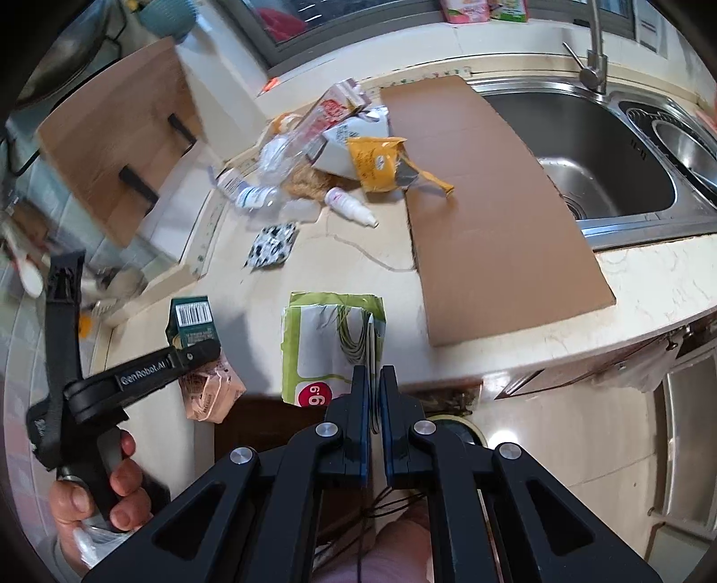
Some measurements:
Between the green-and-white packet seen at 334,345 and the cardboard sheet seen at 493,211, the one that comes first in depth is the green-and-white packet.
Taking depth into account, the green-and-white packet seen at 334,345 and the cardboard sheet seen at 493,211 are 27.2 cm apart.
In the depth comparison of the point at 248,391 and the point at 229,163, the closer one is the point at 248,391.
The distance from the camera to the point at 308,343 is 11.1 cm.
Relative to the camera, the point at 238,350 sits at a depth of 36.6 cm.
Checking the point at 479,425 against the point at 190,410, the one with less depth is the point at 190,410.
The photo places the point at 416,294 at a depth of 29.9 cm.
